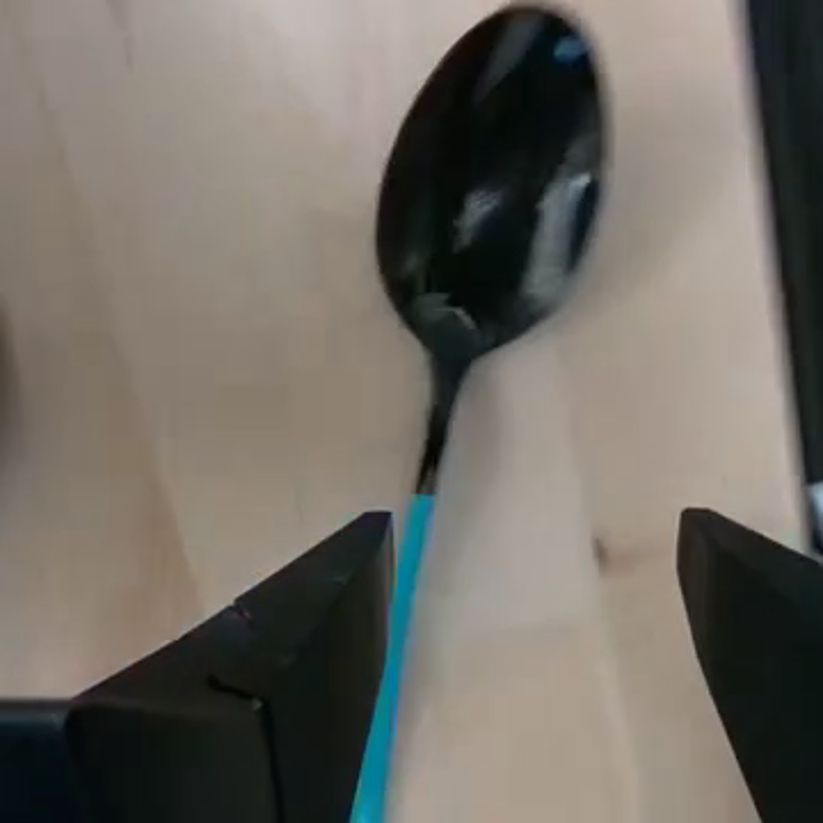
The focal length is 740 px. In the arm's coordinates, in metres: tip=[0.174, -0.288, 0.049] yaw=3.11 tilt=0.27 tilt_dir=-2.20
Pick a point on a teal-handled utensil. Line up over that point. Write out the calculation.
Teal-handled utensil: at (488, 190)
Spot straight below the gripper: (480, 468)
Error right in the image ≈ -0.002 m
Error up in the image ≈ 0.058 m
Image right, in the arm's axes = (cos(yaw), sin(yaw)) = (cos(3.11), sin(3.11)) = (-1.000, 0.032)
Image up, in the arm's axes = (-sin(yaw), cos(yaw)) = (-0.032, -1.000)
Move = error right × image right + error up × image up = -0.002 × (-1.000, 0.032) + 0.058 × (-0.032, -1.000) = (0.000, -0.058) m
New position = tip + move = (0.174, -0.288) + (0.000, -0.058) = (0.174, -0.346) m
Distance to move = √(0.000² + (-0.058)²) = 0.058 m
Lined up to begin with (within 0.02 m)? 0.058 ≥ 0.02, so no
